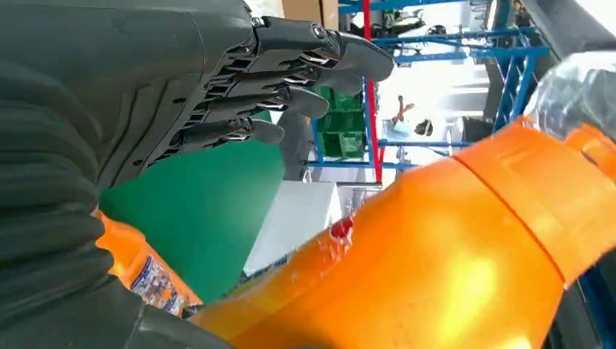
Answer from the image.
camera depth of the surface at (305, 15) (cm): 93
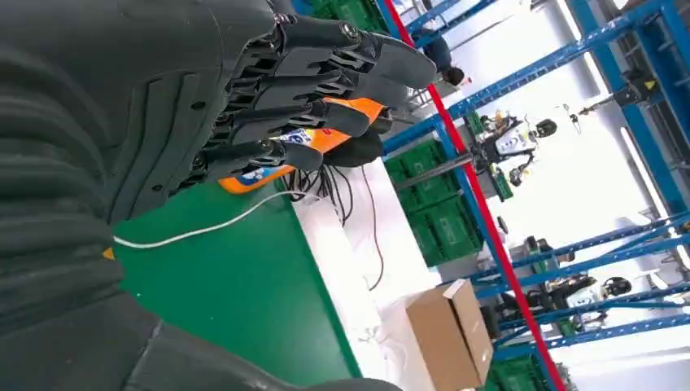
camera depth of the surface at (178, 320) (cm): 38
